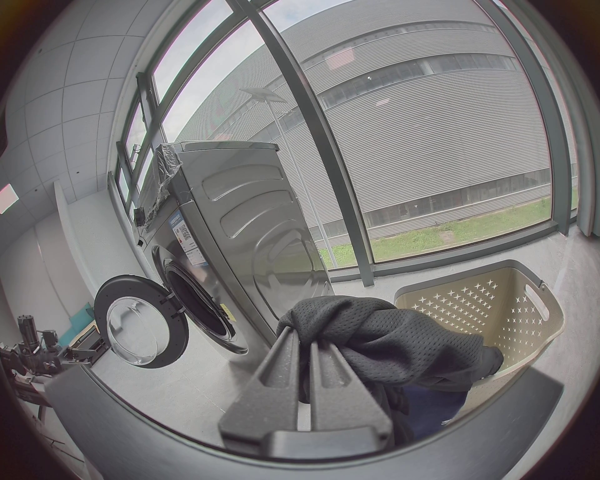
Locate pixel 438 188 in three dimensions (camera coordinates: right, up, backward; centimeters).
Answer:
(73.2, 27.1, -67.6)

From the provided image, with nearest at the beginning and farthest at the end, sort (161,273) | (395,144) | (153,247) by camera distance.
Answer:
1. (153,247)
2. (161,273)
3. (395,144)

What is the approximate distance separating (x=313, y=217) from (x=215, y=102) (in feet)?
3.702

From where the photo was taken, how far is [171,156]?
22.1cm

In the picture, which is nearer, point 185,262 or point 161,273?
point 185,262

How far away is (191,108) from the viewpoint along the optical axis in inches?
37.99

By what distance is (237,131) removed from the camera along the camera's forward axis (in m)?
0.936

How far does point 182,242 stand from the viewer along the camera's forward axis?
0.274 metres

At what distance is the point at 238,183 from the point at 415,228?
93.5 cm

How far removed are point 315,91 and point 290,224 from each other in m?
0.787

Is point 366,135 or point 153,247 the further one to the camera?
point 366,135

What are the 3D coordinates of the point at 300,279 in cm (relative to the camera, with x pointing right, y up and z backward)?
(0.1, -12.2, -48.5)

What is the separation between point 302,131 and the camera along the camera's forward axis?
79.7 cm

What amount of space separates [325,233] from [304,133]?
613 mm

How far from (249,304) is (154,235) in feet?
1.054

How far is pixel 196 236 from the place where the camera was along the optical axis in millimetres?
251

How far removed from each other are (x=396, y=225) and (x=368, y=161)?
0.397m

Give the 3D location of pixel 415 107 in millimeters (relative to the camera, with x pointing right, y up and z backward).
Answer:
(566, 653, -548)

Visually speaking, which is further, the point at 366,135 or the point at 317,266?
the point at 366,135

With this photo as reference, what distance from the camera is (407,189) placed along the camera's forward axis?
2.460 feet

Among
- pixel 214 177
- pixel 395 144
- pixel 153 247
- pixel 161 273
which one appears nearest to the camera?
pixel 214 177

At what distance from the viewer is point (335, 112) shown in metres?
0.711

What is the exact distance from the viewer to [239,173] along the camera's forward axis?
0.361 metres
